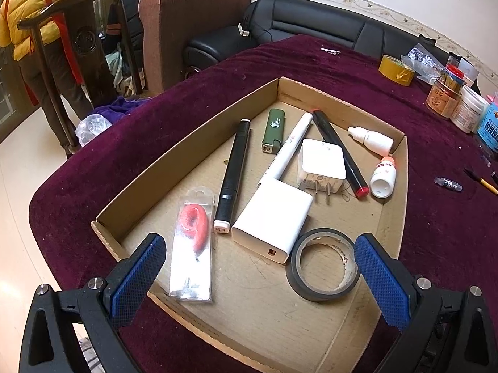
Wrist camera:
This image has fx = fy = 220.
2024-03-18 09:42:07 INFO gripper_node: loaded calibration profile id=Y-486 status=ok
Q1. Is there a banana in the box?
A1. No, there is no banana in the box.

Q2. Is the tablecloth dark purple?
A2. Yes, it is.

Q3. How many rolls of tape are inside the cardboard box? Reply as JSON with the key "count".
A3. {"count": 1}

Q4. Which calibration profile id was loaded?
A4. The loaded calibration profile id was Y-486.

Q5. Which object has the greater depth, the black sofa at <312, 25> or the shallow cardboard tray at <185, 148>?
A5. The black sofa.

